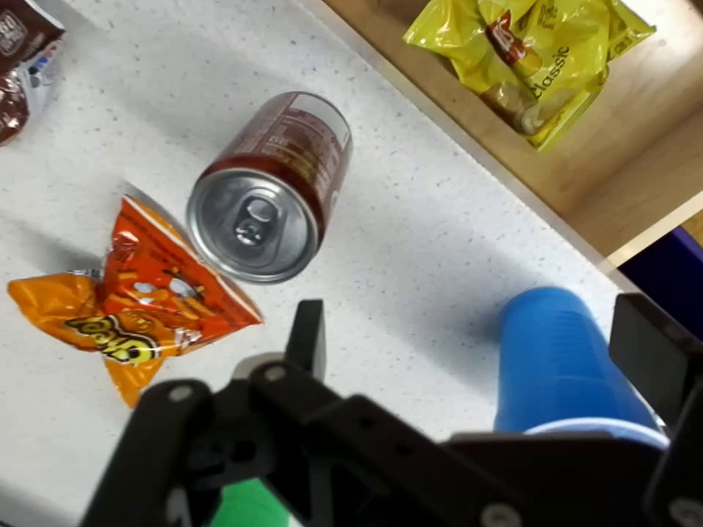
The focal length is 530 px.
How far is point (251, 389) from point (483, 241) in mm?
238

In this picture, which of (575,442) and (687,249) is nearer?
(575,442)

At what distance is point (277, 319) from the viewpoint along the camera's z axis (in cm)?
38.0

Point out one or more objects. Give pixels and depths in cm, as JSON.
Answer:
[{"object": "orange snack packet", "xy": [151, 307], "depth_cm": 32.1}, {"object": "blue cup", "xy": [553, 366], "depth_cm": 27.3}, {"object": "dark red can", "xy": [272, 186], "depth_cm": 20.6}, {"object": "yellow chips bag", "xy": [539, 58], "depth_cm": 35.1}]

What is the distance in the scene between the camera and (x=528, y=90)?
1.206 feet

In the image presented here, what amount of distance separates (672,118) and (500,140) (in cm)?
13.3

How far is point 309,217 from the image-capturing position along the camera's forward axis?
21.0 cm

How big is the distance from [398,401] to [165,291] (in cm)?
19.2

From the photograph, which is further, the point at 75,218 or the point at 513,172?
the point at 513,172

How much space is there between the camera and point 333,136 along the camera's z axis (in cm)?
25.9

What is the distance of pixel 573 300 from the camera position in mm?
328

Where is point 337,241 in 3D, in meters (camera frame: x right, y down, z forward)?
(-0.008, -0.014, 0.337)

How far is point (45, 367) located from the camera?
440 mm

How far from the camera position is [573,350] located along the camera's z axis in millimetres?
281

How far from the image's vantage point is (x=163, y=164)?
1.060 feet

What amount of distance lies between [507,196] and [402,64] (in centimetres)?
17.0

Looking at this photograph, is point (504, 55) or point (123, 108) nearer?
point (123, 108)

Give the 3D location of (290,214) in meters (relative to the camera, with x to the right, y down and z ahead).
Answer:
(-0.024, -0.020, 0.212)
